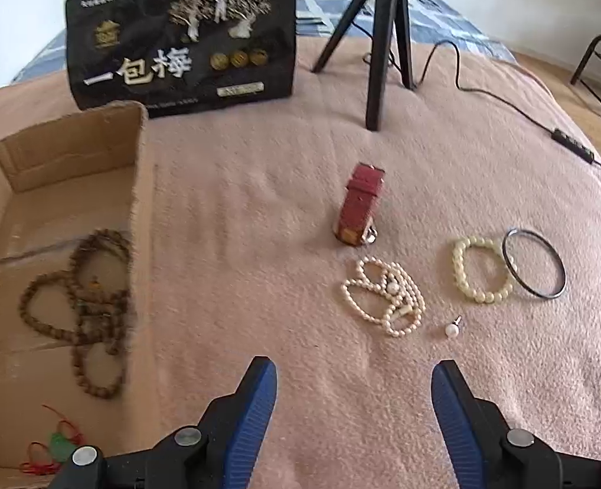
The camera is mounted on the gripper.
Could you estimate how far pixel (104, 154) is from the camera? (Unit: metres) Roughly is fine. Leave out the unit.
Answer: 0.28
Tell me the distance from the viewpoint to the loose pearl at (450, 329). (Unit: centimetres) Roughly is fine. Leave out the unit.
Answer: 22
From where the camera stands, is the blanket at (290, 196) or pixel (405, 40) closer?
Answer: blanket at (290, 196)
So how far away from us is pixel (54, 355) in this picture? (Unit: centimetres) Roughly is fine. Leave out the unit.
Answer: 19
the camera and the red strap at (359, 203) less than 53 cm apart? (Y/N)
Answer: Y
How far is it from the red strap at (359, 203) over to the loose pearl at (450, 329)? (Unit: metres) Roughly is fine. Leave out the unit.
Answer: 0.10
